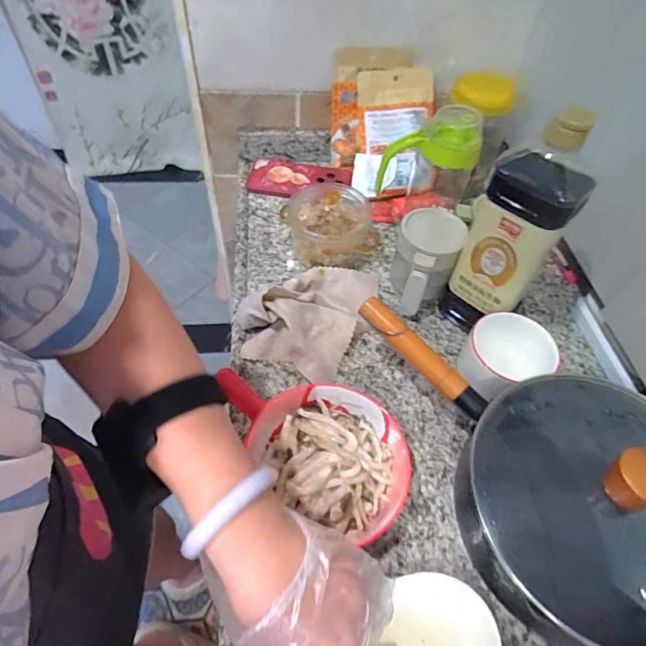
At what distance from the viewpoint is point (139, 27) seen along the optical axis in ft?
4.822

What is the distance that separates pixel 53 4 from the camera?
1406 mm

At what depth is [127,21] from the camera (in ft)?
4.784

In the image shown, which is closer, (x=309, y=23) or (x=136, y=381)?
(x=136, y=381)

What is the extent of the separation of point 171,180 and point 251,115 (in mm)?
1200

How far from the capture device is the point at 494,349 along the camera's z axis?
53.4 centimetres

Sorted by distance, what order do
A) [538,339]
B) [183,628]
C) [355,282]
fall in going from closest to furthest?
1. [538,339]
2. [355,282]
3. [183,628]

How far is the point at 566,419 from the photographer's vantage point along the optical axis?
0.380 m

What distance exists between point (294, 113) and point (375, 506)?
576 mm

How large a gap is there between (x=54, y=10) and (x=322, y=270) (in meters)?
1.515

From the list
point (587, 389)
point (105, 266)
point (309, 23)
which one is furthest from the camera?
point (309, 23)

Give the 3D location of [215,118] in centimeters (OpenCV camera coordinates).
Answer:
(-16.7, -31.7, 69.2)

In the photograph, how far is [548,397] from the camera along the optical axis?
0.405 meters

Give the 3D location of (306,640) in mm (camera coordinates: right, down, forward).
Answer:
(-9, 180, 254)

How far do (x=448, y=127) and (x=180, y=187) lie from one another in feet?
4.664

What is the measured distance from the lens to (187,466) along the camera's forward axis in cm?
26.0

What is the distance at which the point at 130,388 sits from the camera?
0.263 meters

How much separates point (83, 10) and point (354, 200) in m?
1.463

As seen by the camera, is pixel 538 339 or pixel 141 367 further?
pixel 538 339

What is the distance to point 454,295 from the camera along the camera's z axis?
539 mm

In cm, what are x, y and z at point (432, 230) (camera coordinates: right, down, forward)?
(12.8, -10.9, 52.3)

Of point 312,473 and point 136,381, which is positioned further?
point 312,473

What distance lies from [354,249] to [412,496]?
0.992ft
